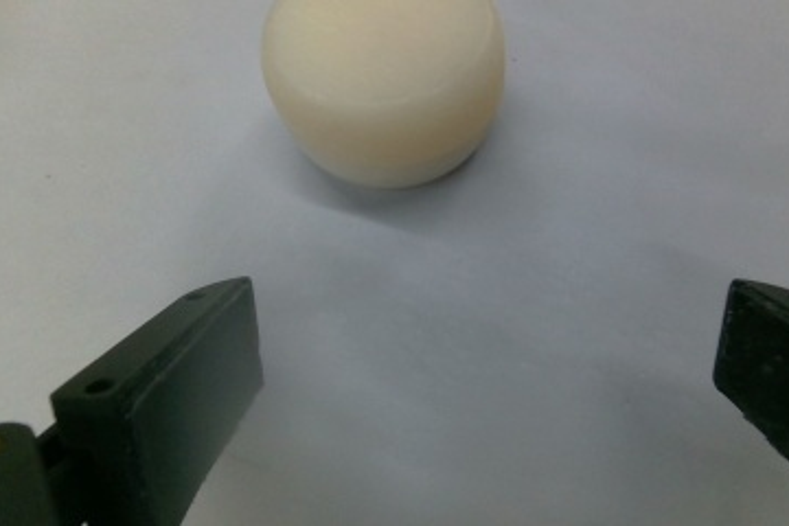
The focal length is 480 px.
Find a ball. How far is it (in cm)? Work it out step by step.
Pixel: (384, 84)
Opposite edges: (270, 94), (500, 94)
Size in pixels = 500 − 270 = 230 px
True size ≈ 6.0 cm
Depth = focal length × true size / size in pixels = 480 × 6.0 / 230 = 12.5 cm
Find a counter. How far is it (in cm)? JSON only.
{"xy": [658, 165], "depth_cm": 14.7}
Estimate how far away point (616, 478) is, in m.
0.11
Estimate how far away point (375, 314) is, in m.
0.13
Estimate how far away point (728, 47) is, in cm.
16.5
